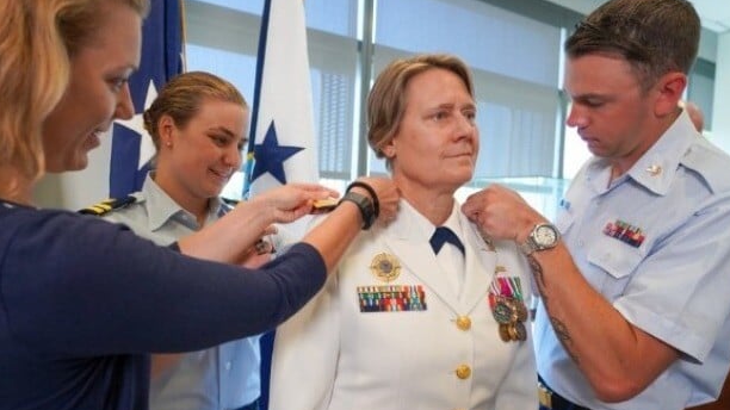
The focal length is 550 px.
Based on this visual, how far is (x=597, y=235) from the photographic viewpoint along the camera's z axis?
1405mm

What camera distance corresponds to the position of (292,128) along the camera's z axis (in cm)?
226

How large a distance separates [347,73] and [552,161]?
213 centimetres

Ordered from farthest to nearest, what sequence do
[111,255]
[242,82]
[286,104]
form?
[242,82] > [286,104] > [111,255]

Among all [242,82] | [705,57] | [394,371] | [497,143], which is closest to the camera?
[394,371]

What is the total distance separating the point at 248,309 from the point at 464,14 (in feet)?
12.0

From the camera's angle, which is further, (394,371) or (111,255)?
(394,371)

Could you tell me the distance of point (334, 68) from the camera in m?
3.27

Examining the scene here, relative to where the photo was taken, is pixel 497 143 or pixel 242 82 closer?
pixel 242 82

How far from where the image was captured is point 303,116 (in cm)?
228

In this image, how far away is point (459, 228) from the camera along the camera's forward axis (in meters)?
1.32

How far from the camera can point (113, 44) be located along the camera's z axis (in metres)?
0.71

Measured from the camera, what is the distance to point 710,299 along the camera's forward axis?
1.15 meters

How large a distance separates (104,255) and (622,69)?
1156 mm

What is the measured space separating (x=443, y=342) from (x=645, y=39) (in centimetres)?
82

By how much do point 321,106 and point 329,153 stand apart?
27cm

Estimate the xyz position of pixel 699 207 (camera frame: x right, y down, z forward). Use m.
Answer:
(0.73, 0.01, 1.20)

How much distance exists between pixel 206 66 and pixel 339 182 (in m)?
1.04

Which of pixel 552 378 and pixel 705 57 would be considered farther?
pixel 705 57

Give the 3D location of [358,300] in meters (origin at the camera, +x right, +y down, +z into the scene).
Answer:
(-0.01, 0.20, 1.15)

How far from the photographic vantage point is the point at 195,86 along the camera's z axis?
156 cm

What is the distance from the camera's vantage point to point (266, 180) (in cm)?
225

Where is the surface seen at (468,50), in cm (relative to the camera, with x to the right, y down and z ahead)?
(75, -112, 399)
